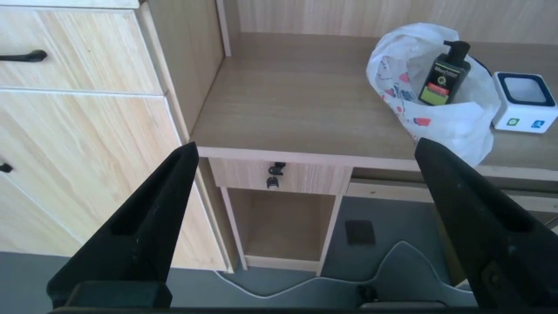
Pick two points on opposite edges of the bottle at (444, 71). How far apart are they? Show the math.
True span ≈ 6.2 cm
Edge pixels: (432, 66), (462, 80)
Span in the image = sqrt((462 - 432)^2 + (80 - 66)^2) = 33 px
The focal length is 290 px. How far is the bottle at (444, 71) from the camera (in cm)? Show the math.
Depth = focal length * true span / span in the image = 290 * 6.2 / 33 = 54.5 cm
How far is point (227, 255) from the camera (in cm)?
89.7
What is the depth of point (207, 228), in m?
0.745
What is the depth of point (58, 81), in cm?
44.1
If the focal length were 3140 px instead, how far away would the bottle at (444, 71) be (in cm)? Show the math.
Depth = focal length * true span / span in the image = 3140 * 6.2 / 33 = 589.9 cm
